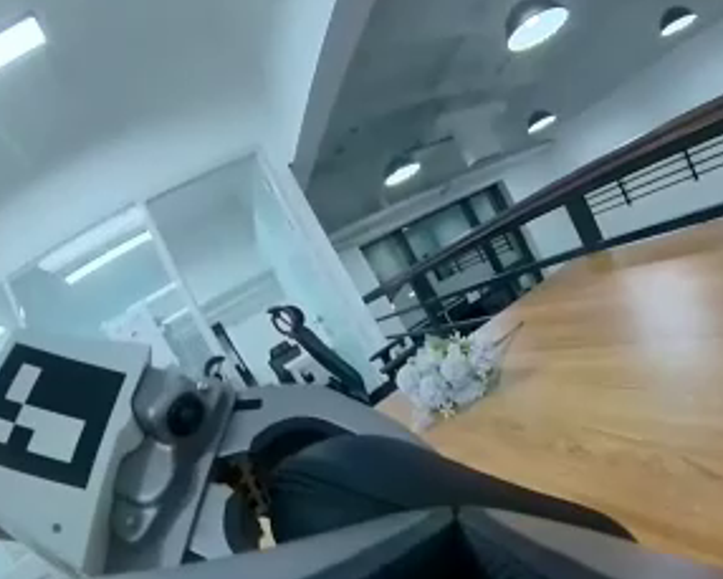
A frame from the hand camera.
**Question:** Depth estimate for pixel (x=266, y=74), please. [m]
**Answer:** It's about 2.48 m away.

**Question:** Depth estimate for pixel (x=388, y=352), please. [m]
**Answer:** It's about 2.22 m away.

**Question:** Depth estimate for pixel (x=233, y=274), please. [m]
**Answer:** It's about 4.40 m away.

**Question:** Depth estimate for pixel (x=213, y=527), please. [m]
**Answer:** It's about 0.13 m away.

**Question:** Depth estimate for pixel (x=216, y=1), please. [m]
**Answer:** It's about 2.30 m away.

**Question:** Depth estimate for pixel (x=595, y=292), please. [m]
**Answer:** It's about 0.60 m away.

